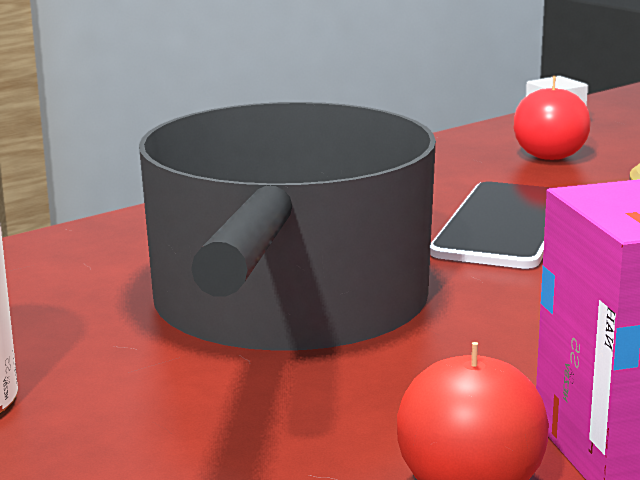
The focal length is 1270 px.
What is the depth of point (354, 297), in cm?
68.7
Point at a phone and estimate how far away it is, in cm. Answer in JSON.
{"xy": [496, 227], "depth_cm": 84.3}
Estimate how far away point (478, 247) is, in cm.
80.9
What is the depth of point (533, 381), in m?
0.65
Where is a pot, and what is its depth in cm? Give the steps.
Pixel: (325, 242)
Endpoints: (146, 226), (431, 226)
Size in pixels = 431 - 146 = 285 px
Real size ≈ 16.1 cm
Distance from the camera = focal length * real size / size in pixels = 1270 * 16.1 / 285 = 71.7 cm
